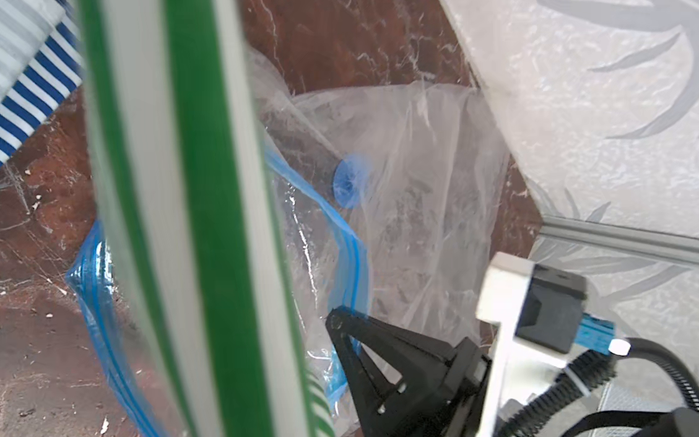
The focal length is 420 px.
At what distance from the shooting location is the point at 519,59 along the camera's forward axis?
0.578 m

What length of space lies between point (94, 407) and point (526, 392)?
30.5 centimetres

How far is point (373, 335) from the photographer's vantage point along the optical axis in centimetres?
25.5

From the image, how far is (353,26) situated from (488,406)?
35.0 cm

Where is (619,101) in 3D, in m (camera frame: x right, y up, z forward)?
(0.345, 0.139, 0.560)

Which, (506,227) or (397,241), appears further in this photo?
(506,227)

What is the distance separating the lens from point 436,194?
0.561m

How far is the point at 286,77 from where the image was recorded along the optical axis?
0.382m

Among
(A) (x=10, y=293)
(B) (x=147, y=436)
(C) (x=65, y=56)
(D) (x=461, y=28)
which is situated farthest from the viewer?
(D) (x=461, y=28)

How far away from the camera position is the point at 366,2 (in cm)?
43.4

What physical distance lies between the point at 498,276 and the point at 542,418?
0.070m

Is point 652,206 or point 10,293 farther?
point 652,206

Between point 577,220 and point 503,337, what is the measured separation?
716 millimetres

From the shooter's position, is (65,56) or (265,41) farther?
(265,41)

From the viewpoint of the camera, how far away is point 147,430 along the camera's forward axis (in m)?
0.320

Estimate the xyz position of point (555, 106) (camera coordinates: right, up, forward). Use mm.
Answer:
(292, 148, 619)

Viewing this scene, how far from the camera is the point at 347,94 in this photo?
1.403 feet

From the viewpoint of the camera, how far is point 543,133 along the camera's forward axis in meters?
0.679

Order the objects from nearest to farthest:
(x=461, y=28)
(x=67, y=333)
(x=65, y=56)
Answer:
(x=65, y=56) < (x=67, y=333) < (x=461, y=28)

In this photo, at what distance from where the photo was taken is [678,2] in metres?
0.432

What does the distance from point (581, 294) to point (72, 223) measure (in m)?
0.311

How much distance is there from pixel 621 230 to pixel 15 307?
2.880 feet

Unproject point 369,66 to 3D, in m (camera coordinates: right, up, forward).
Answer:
(0.020, 0.149, 0.452)
